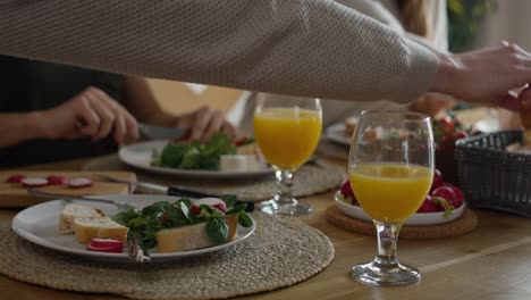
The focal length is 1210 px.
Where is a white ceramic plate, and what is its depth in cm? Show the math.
Position in the image: (49, 219)
Edge pixels: (13, 224), (249, 235)
Apparent size = sqrt((249 - 13)^2 + (235 - 224)^2) = 236 px
True size ≈ 25.8 cm
Depth = focal length * true size / apparent size = 1210 * 25.8 / 236 = 132.3 cm
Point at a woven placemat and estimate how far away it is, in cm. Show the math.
Position in the image: (239, 186)
Edge pixels: (83, 168), (337, 184)
Apparent size = sqrt((337 - 83)^2 + (184 - 168)^2) = 255 px
True size ≈ 34.9 cm
Depth = focal length * true size / apparent size = 1210 * 34.9 / 255 = 165.6 cm
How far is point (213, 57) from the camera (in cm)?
131.4
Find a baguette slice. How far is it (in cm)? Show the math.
Position in the image: (190, 236)
Edge pixels: (157, 244), (237, 225)
Apparent size = sqrt((237 - 157)^2 + (244 - 225)^2) = 82 px
True size ≈ 8.3 cm
Depth = focal length * true size / apparent size = 1210 * 8.3 / 82 = 122.5 cm
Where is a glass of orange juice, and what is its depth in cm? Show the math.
Position in the image: (389, 184)
Edge pixels: (385, 284), (394, 114)
Apparent size = sqrt((394 - 385)^2 + (284 - 114)^2) = 170 px
True size ≈ 17.2 cm
Depth = focal length * true size / apparent size = 1210 * 17.2 / 170 = 122.4 cm
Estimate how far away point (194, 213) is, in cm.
124.5
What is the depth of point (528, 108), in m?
1.56
